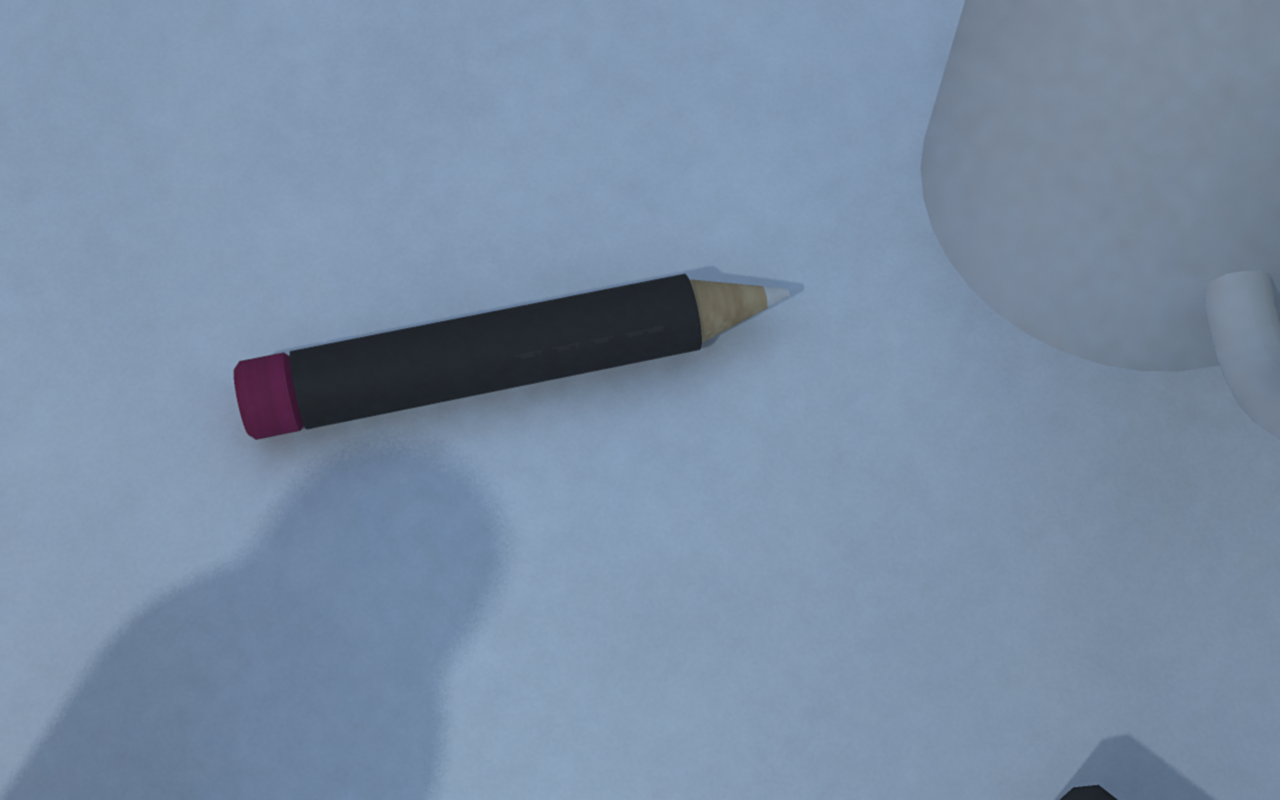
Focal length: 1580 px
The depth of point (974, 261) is 10.5 inches.
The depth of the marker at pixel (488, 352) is 9.9 inches.
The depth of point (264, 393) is 9.7 inches.
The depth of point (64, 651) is 9.5 inches.
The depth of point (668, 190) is 11.1 inches.
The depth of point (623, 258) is 10.8 inches.
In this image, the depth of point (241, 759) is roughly 9.2 inches.
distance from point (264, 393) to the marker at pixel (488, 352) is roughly 1.4 inches
